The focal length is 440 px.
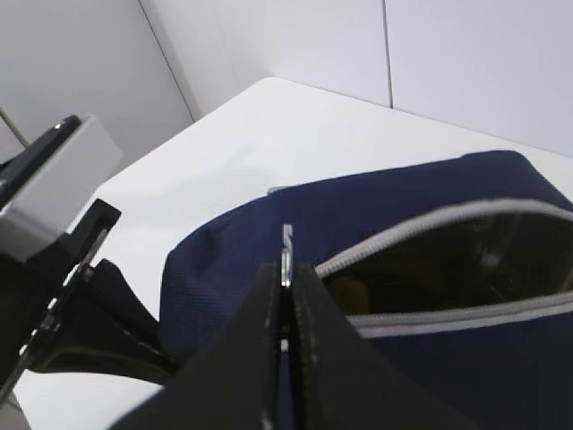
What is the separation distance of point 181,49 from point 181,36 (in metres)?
0.05

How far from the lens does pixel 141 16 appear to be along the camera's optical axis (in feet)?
3.56

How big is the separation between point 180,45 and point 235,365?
1.13 meters

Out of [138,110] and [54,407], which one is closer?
[54,407]

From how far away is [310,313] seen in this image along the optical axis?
0.293ft

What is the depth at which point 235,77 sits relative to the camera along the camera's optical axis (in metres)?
1.00

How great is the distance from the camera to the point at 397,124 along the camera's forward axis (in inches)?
25.83

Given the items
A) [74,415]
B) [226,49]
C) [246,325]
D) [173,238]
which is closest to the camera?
[246,325]

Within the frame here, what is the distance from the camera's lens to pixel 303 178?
0.62 metres

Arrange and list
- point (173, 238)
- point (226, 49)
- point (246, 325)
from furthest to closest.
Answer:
point (226, 49), point (173, 238), point (246, 325)

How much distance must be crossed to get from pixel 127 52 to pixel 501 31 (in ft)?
2.87

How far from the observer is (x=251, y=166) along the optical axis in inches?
26.53

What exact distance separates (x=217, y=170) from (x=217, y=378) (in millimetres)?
630

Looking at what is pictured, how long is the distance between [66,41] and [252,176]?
23.63 inches

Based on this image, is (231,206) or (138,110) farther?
(138,110)

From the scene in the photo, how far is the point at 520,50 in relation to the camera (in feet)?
1.62

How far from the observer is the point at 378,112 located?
693 millimetres

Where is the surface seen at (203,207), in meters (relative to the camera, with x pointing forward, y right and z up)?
(0.625, -0.120, -0.014)

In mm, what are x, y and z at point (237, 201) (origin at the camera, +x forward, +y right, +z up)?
(617, -71, -5)

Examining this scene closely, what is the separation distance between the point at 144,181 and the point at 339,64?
0.37 meters

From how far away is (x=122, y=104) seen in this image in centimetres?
110.0

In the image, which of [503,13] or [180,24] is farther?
[180,24]

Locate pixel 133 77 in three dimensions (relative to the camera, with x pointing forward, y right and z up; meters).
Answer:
(1.108, -0.387, 0.302)
